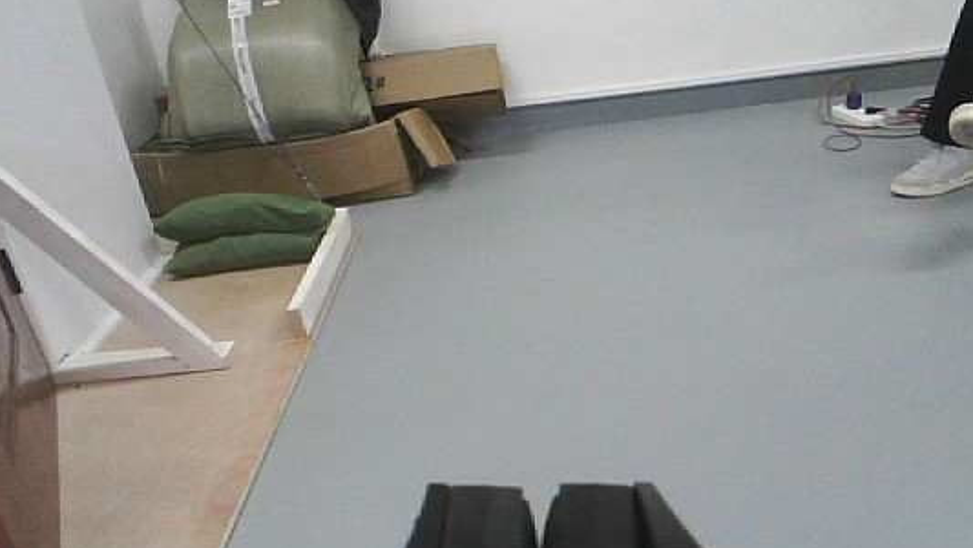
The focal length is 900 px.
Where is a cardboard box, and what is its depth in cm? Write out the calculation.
Location: (453, 83)
Edge pixels: (430, 51), (437, 117)
Span in the image = sqrt((437 - 430)^2 + (117 - 51)^2) = 66 px
Real span ≈ 21.7 cm
Depth = focal length * real span / span in the image = 900 * 21.7 / 66 = 295.9 cm
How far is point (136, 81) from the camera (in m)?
3.144
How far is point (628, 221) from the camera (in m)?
2.563
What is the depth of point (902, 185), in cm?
251.3
